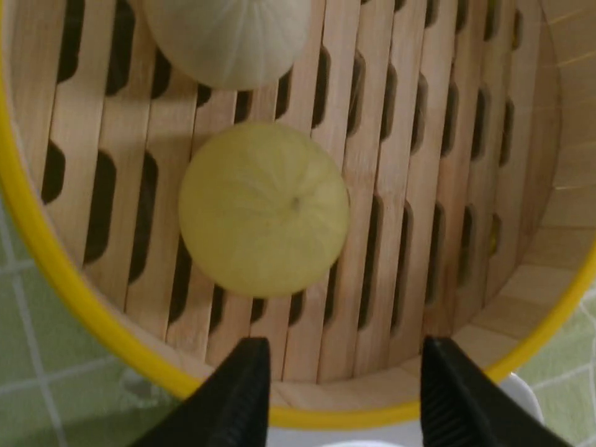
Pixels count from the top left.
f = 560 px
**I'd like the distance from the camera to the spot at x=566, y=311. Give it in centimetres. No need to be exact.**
19 centimetres

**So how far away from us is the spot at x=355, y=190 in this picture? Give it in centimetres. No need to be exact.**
21 centimetres

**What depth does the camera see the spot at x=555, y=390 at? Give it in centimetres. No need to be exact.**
27 centimetres

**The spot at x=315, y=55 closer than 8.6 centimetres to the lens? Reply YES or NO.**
NO

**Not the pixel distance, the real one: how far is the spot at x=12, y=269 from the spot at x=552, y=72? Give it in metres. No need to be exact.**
0.21 metres

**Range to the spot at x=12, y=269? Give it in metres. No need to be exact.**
0.20 metres

